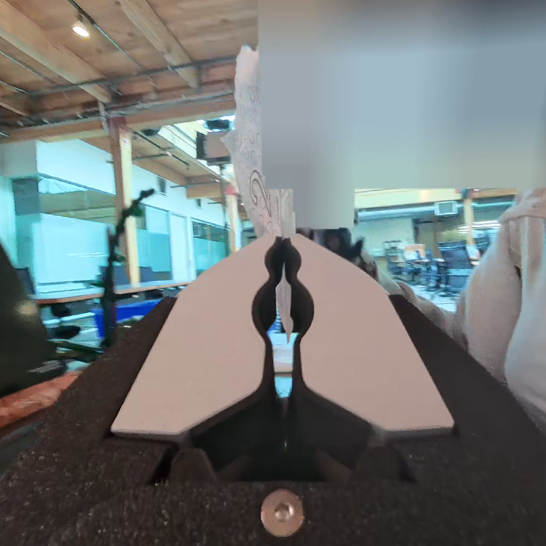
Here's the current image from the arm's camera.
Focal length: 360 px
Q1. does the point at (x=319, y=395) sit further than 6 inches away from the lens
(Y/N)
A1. N

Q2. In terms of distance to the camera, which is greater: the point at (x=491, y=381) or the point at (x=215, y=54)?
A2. the point at (x=215, y=54)

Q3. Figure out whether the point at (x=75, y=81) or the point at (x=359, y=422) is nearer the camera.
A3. the point at (x=359, y=422)

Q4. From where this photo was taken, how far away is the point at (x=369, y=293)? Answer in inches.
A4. approximately 3.7 inches

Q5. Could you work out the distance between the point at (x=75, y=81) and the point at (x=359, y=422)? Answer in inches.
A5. approximately 205.5 inches

